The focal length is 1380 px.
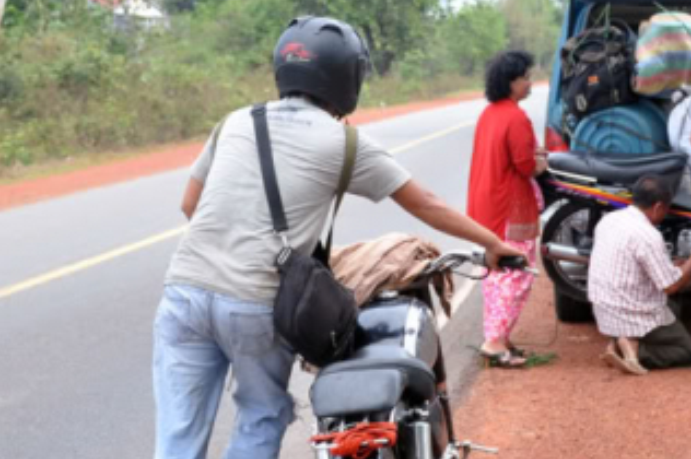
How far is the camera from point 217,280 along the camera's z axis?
4423 mm

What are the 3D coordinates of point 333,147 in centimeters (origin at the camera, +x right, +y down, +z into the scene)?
(-4, -26, 436)

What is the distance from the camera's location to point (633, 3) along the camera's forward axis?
8.88 m

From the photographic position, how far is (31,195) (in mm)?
18433

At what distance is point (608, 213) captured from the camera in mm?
7898

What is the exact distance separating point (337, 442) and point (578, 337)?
5.15 meters

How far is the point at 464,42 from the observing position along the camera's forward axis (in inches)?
2863

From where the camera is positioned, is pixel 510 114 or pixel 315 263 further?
pixel 510 114

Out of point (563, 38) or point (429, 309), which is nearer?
point (429, 309)

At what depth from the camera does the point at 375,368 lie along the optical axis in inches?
161

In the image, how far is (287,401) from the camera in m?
4.68

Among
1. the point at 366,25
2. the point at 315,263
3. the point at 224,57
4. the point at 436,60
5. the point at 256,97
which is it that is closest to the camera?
the point at 315,263

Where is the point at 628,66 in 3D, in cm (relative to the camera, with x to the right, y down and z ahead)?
(175, -101, 841)

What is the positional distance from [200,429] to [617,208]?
394cm

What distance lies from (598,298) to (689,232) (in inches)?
30.2

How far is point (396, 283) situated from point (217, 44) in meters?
48.3

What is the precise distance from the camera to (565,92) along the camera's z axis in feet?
27.8

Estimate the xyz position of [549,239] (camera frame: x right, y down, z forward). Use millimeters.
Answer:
(1239, 59, 8293)

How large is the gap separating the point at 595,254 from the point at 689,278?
69cm

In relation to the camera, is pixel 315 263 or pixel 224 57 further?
pixel 224 57

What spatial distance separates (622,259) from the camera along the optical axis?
7.57 m

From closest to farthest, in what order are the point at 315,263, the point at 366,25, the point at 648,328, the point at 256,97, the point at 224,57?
the point at 315,263 < the point at 648,328 < the point at 256,97 < the point at 224,57 < the point at 366,25

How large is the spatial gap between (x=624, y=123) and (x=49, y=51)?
22972mm
